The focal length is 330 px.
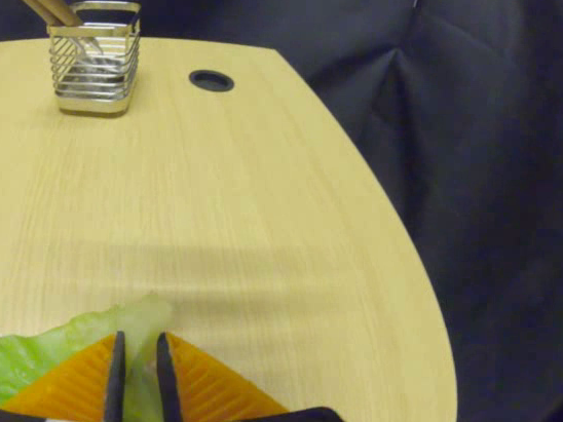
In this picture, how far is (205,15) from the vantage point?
0.536 metres

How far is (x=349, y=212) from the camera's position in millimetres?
294

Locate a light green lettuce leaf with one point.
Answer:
(39, 357)

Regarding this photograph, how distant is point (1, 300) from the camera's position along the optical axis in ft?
0.434

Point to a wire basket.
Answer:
[96, 65]

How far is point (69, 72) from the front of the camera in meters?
0.230

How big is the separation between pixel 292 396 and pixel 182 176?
20.2 centimetres

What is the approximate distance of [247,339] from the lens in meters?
0.183

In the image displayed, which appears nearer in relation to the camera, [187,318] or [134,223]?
[187,318]

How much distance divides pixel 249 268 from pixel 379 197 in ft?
0.562

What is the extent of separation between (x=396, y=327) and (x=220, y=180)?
19.8 centimetres

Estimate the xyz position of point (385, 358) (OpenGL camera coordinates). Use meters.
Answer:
(0.087, -0.116, -0.206)

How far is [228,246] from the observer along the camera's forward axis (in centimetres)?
22.5

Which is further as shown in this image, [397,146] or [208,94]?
[397,146]

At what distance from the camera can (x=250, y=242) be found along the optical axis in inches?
9.23

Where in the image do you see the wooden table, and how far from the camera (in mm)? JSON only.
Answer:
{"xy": [121, 208], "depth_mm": 213}

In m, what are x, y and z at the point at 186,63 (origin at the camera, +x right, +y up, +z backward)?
(-0.109, 0.221, -0.378)

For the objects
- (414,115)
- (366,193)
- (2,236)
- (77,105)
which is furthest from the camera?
(414,115)

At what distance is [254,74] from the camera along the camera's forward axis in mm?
406

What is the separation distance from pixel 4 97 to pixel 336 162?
14.54 inches
